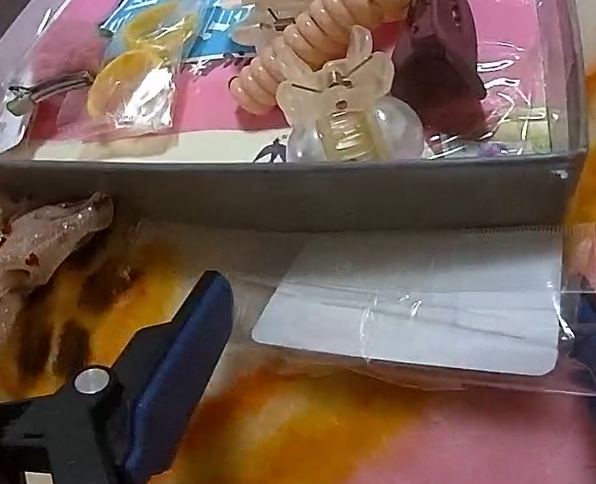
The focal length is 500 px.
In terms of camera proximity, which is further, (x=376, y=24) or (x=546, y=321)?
(x=376, y=24)

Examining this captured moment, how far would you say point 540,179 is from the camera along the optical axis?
0.091 metres

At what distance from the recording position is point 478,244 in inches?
4.49

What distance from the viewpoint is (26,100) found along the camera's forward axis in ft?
0.639

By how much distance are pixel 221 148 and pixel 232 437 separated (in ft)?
0.309

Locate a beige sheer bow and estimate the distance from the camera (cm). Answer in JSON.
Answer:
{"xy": [13, 243], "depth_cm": 14.7}

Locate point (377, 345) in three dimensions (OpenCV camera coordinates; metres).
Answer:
(0.016, 0.022, 0.104)

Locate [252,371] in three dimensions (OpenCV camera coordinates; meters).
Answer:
(-0.013, 0.034, 0.127)

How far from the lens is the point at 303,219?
128mm

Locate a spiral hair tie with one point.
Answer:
(317, 35)

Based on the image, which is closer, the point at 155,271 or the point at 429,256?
the point at 429,256

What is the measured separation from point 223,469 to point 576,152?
0.111 metres

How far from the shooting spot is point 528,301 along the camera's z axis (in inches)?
3.84

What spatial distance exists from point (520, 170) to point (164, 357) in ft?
0.258

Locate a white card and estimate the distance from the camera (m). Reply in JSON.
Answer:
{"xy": [422, 309], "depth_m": 0.106}

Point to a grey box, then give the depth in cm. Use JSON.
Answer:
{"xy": [317, 191], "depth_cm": 11.2}

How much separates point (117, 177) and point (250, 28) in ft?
0.251

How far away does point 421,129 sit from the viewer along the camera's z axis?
12.6 cm

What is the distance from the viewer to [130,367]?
89mm

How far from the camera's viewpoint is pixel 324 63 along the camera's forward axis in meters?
0.143

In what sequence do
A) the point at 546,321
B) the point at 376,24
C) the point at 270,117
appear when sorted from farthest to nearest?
the point at 270,117
the point at 376,24
the point at 546,321
